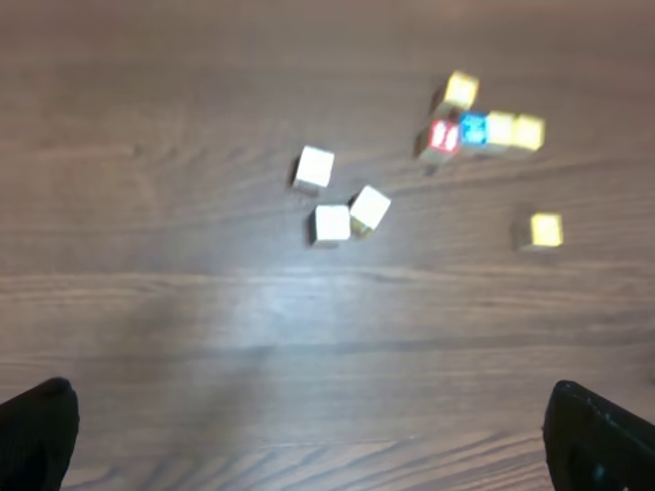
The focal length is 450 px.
Q1. How far into the scene is the spot at pixel x=464, y=66, counting from the camera? In mm, please.
A1. Roughly 508 mm from the viewpoint.

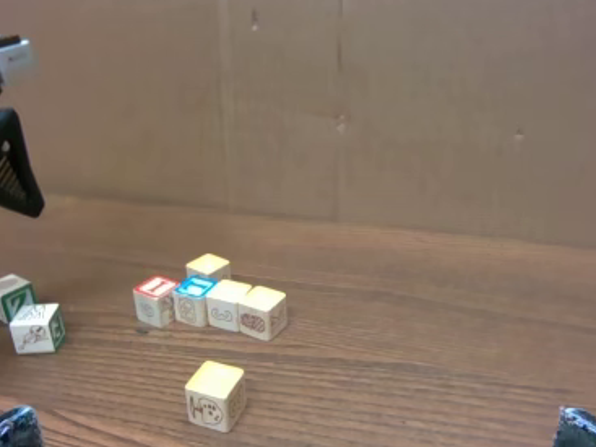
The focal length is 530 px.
Q2. How far into the scene is the spot at pixel x=496, y=91, counting from the camera? In mm, please.
A2. Roughly 539 mm from the viewpoint.

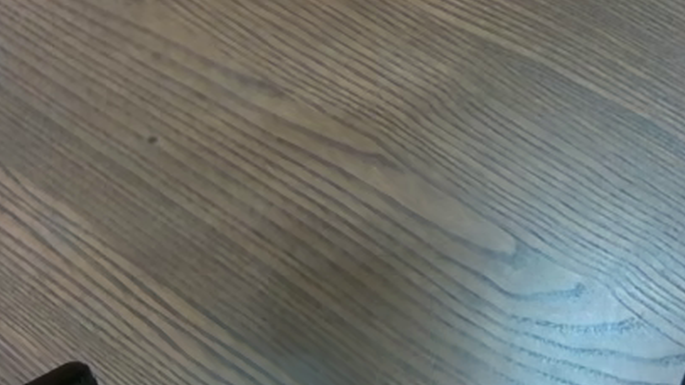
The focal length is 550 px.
Q3. How far into the scene is the spot at pixel x=199, y=93, counting from the camera? In mm, please.
A3. Roughly 312 mm from the viewpoint.

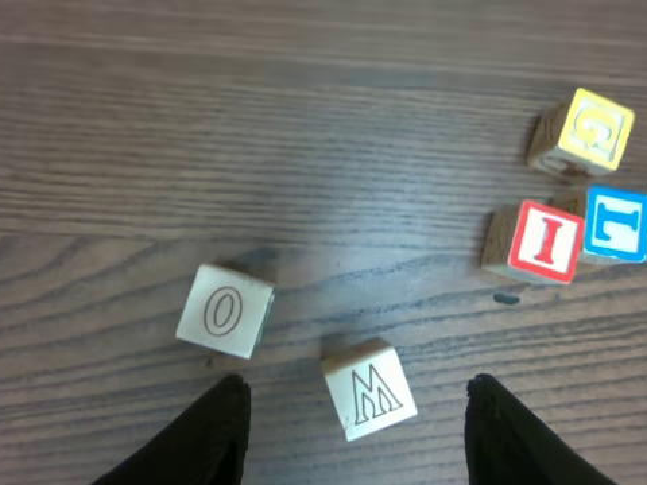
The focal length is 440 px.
Q4. How far into the scene is the spot at pixel x=384, y=72, counting from the camera? In mm, please.
A4. Roughly 215 mm from the viewpoint.

